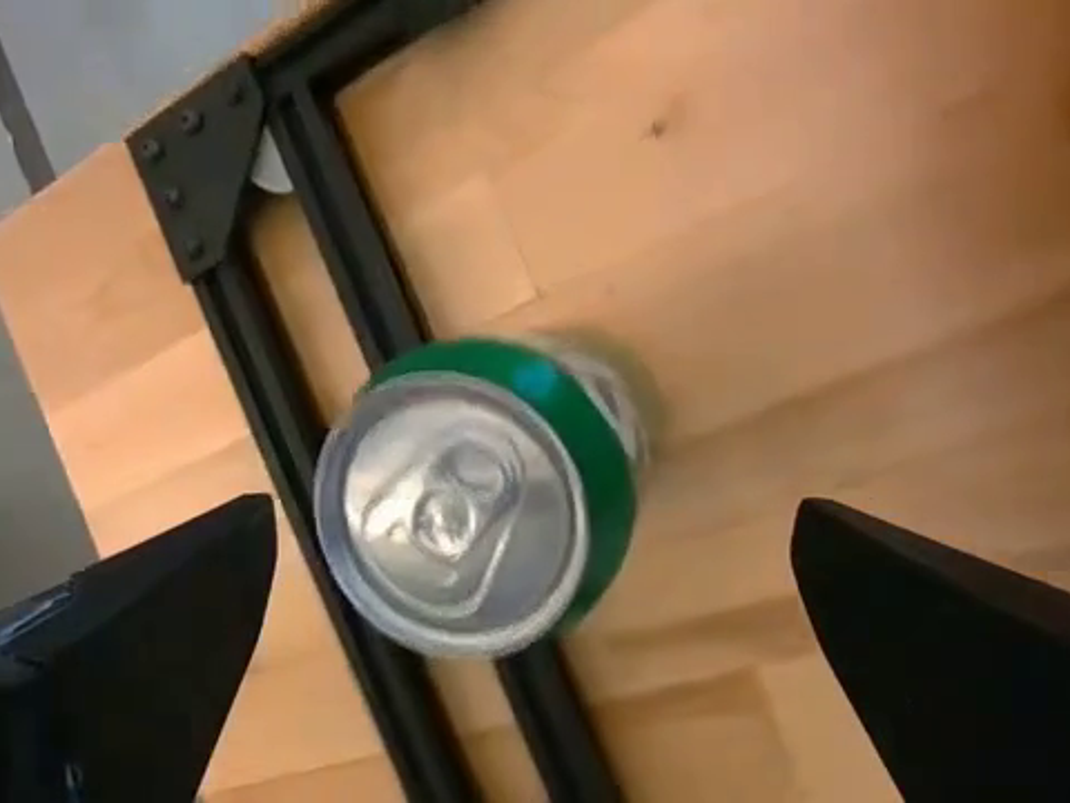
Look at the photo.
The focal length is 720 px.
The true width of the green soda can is 7 cm.
